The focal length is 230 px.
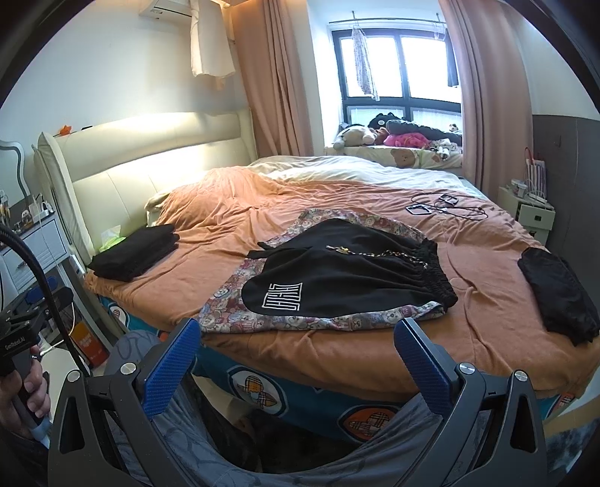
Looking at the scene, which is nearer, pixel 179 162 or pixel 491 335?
pixel 491 335

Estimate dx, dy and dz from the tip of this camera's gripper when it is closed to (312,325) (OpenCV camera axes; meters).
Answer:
(0.022, 0.062, 0.234)

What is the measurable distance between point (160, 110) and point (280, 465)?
192.7cm

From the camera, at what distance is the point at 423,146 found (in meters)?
1.675

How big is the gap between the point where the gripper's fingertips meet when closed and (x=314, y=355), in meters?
0.225

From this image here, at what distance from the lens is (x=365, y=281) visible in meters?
0.439

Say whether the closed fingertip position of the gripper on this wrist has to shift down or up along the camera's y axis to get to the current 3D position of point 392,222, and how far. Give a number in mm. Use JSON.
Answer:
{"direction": "up", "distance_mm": 151}

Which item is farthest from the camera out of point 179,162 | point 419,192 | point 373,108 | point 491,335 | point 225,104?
point 373,108

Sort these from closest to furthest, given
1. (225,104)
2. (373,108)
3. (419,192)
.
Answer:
(419,192) → (225,104) → (373,108)

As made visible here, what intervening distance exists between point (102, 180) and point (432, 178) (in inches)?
76.73

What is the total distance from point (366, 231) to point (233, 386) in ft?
1.750

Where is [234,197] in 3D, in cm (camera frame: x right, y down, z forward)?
(-33.1, -33.2, 121.9)

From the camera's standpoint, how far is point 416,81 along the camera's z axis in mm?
1860

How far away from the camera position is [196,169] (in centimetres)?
145.7

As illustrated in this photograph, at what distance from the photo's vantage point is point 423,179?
1.349 meters

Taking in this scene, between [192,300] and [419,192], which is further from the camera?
[419,192]

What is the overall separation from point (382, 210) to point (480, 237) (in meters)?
0.378

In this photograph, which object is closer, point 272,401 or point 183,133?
point 272,401

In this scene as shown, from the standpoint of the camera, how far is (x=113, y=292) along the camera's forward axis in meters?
0.571

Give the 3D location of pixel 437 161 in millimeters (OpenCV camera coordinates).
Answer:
(1130, -801, 1596)

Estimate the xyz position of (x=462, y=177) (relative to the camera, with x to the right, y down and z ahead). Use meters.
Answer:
(1.270, -0.643, 1.472)

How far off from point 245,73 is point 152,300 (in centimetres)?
216.8

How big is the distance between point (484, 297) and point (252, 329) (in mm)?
459

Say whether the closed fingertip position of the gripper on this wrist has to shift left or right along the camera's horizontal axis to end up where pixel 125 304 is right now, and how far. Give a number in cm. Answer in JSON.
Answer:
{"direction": "left", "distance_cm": 48.6}

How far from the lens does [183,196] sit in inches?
41.05

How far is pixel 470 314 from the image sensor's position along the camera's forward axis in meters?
0.360

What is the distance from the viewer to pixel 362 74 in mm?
1699
